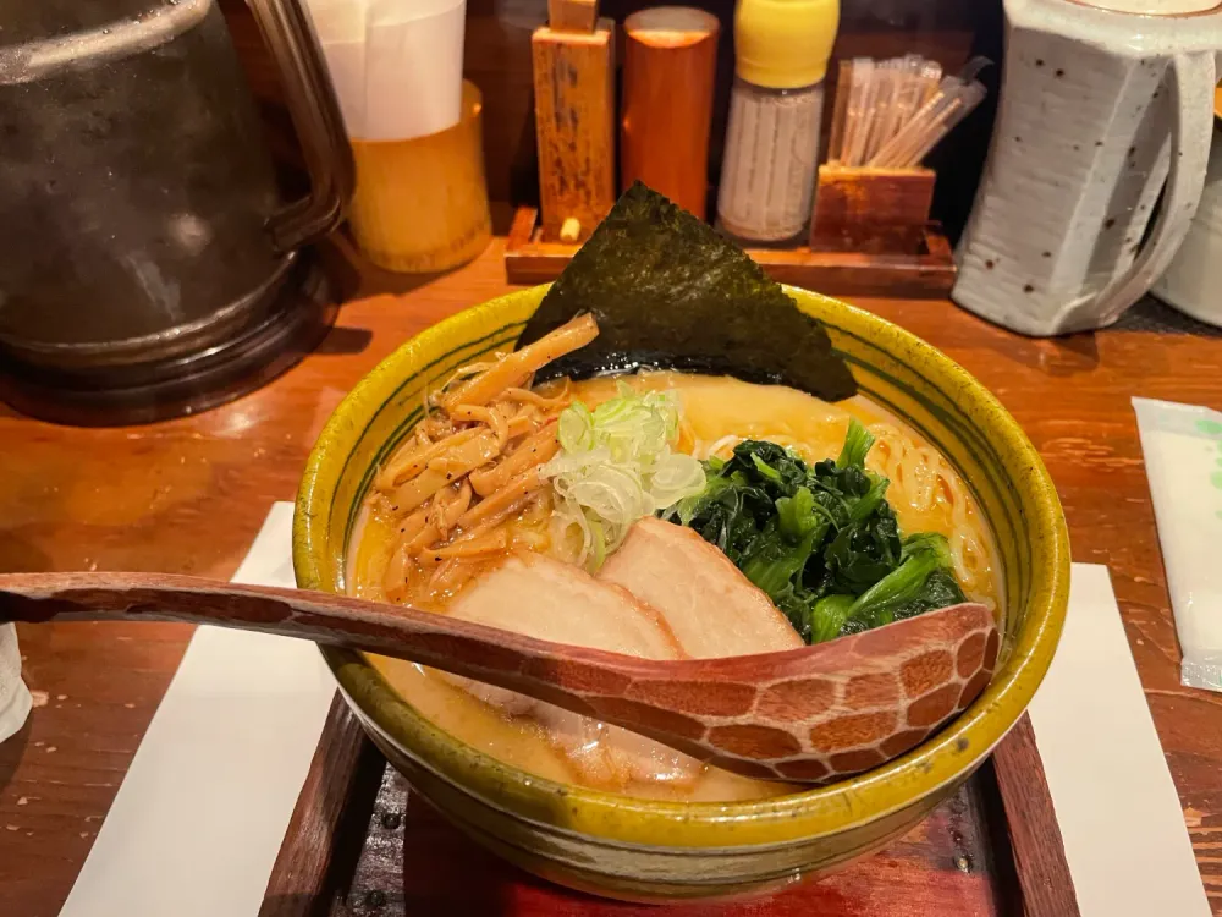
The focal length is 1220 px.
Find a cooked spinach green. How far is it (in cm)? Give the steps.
Location: (820, 537)
Edge pixels: (708, 478), (954, 603)
Span in the image = √((954 - 708)² + (603 - 478)²) = 276 px
Actual span ≈ 7.9 cm
Depth = focal length · actual span / span in the image = 1220 · 7.9 / 276 = 34.9 cm
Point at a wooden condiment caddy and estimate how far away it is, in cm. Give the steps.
Location: (582, 184)
Edge pixels: (538, 125), (952, 268)
Span in the image = √((952 - 538)² + (268 - 125)²) = 438 px
Actual span ≈ 18.8 cm
Depth = focal length · actual span / span in the image = 1220 · 18.8 / 438 = 52.4 cm
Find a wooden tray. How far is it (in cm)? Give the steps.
Location: (776, 262)
Edge pixels: (505, 251), (952, 276)
Span in the image = √((952 - 505)² + (276 - 251)²) = 448 px
Actual span ≈ 19.3 cm
Depth = focal length · actual span / span in the image = 1220 · 19.3 / 448 = 52.6 cm
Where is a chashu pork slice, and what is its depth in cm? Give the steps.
Location: (576, 624)
Edge pixels: (507, 560), (676, 783)
Span in the image = √((676 - 507)² + (783 - 560)²) = 280 px
Actual span ≈ 7.4 cm
Depth = focal length · actual span / span in the image = 1220 · 7.4 / 280 = 32.2 cm
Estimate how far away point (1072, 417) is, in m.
0.474
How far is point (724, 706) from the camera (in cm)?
28.4
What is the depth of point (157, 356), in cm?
47.0
